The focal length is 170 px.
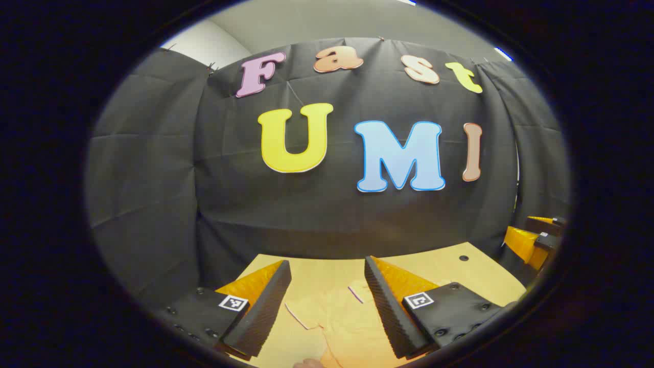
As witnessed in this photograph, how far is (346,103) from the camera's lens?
72.0 centimetres

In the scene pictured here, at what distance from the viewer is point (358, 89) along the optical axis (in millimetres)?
705

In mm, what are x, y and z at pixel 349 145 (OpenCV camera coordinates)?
(104, -209, 707)

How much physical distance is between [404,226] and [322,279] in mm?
449

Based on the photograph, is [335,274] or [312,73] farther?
[312,73]

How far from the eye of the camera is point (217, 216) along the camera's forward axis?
0.790 meters

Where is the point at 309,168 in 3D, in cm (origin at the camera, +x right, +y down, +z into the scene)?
(-7.5, -9.2, 72.8)

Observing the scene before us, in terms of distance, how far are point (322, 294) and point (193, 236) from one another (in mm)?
850

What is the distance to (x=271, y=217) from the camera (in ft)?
2.442

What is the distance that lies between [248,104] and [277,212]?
31.06 inches

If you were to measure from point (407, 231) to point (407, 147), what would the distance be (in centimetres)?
43.7

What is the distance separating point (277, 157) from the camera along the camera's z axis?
746 millimetres

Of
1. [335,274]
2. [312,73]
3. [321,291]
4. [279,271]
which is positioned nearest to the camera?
[279,271]

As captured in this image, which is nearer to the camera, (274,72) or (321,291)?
(321,291)

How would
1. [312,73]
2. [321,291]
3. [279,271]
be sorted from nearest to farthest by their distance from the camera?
1. [279,271]
2. [321,291]
3. [312,73]

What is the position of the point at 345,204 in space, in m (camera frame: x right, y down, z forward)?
(0.081, 0.088, 0.705)

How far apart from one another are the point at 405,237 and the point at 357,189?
354 millimetres

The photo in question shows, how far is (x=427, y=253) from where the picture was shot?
0.662 m

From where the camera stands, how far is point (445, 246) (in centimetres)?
65.9

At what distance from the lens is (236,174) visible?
78.2 cm

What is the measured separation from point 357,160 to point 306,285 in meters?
0.638

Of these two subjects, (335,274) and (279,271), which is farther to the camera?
(335,274)

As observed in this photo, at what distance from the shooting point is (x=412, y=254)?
0.687 meters
